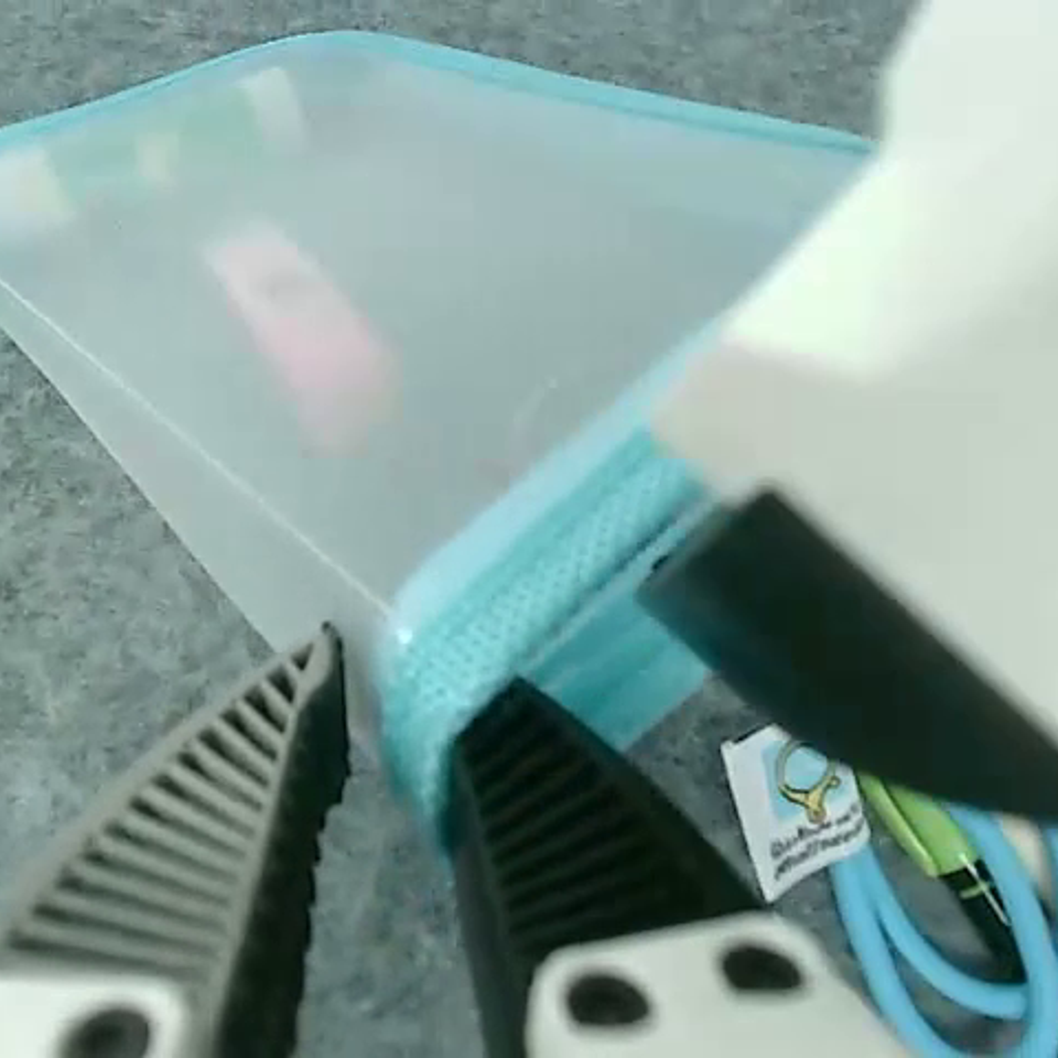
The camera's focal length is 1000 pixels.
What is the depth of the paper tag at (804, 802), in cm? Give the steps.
Physical span: about 2.3 cm
Edges: (742, 822), (856, 787)
Span in pixels = sqrt((856 - 742)^2 + (822 - 787)^2) = 119 px
Distance from the camera = focal length * physical span / span in pixels = 1000 * 2.3 / 119 = 19.3 cm
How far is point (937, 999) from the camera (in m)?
0.18
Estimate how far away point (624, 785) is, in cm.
9.5
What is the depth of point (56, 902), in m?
0.08
